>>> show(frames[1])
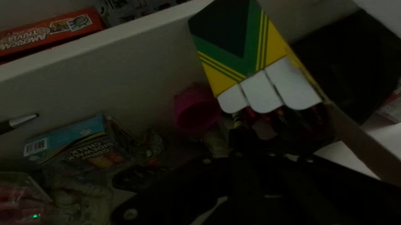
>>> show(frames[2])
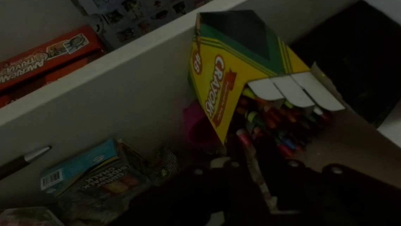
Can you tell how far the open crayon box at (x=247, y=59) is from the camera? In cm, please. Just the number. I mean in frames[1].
17.2
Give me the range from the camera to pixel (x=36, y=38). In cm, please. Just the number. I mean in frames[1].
39.0
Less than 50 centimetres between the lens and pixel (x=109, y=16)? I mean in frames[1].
yes
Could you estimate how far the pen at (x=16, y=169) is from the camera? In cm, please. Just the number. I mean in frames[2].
24.7
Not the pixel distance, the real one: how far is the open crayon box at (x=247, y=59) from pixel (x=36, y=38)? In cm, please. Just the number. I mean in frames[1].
39.4
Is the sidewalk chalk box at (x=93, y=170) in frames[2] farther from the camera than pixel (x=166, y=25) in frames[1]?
yes
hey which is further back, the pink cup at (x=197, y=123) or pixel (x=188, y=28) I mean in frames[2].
pink cup at (x=197, y=123)
